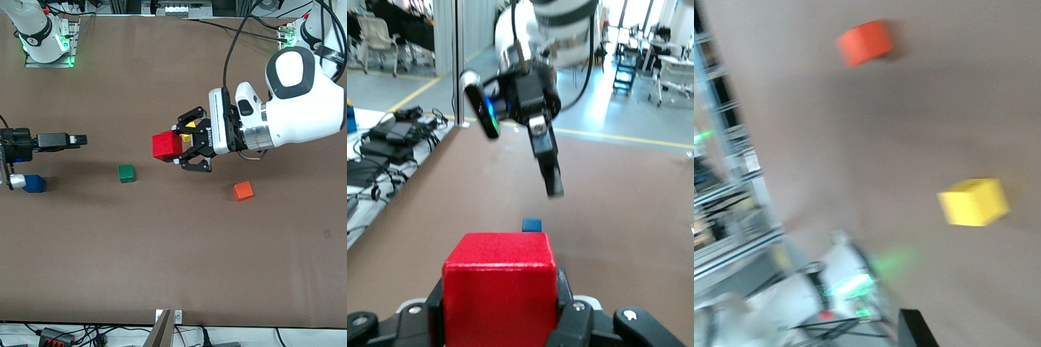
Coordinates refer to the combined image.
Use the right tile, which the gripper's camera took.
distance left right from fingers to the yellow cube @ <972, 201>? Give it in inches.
9 right
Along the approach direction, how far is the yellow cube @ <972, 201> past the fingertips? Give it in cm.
36
